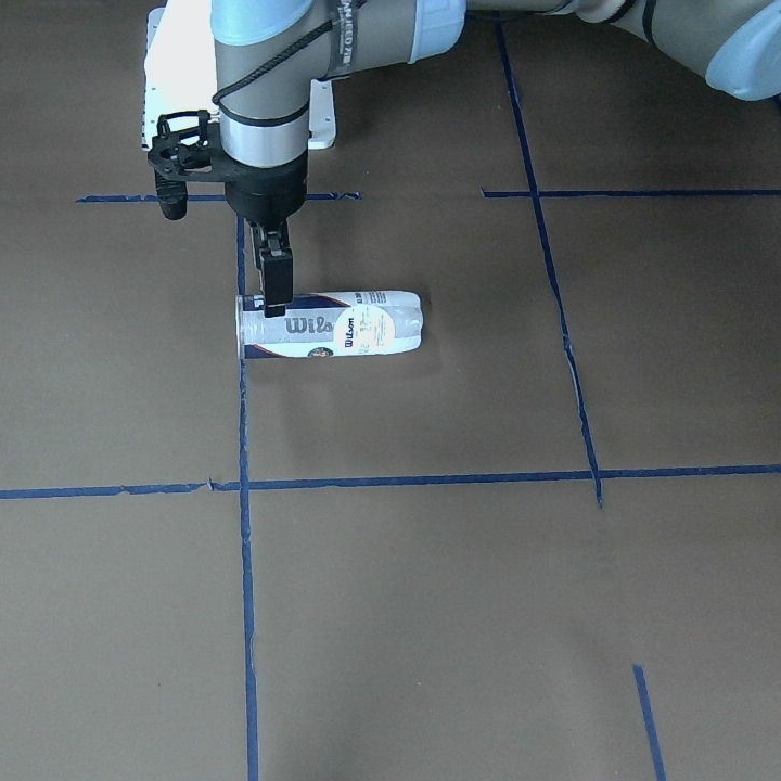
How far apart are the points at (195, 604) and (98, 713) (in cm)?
13.7
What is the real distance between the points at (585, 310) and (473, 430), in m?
0.23
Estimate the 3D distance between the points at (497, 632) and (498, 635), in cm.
0.2
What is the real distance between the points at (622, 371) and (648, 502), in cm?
16.6
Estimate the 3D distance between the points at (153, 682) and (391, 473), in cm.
33.4
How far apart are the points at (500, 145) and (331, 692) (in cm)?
76.3
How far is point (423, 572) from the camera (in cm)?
80.5
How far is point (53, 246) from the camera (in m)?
0.95
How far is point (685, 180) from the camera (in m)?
1.05
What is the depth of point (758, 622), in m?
0.80
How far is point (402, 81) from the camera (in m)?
1.09
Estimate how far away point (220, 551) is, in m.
0.81
